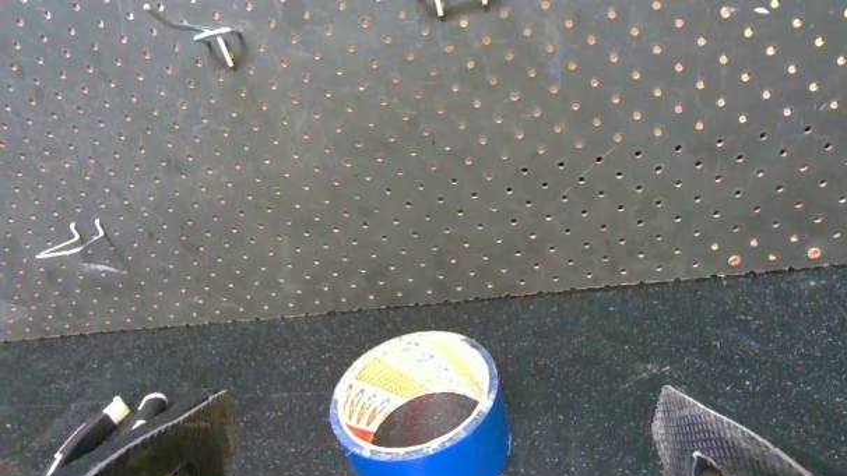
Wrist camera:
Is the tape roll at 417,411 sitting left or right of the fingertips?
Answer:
left
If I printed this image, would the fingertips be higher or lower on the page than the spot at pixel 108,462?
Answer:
Higher.
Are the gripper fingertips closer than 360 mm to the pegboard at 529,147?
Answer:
Yes.
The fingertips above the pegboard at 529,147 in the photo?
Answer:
No.
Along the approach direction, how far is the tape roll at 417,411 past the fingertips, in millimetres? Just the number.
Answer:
134
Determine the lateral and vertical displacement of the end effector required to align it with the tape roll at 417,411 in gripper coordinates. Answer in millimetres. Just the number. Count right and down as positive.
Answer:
-20, 150
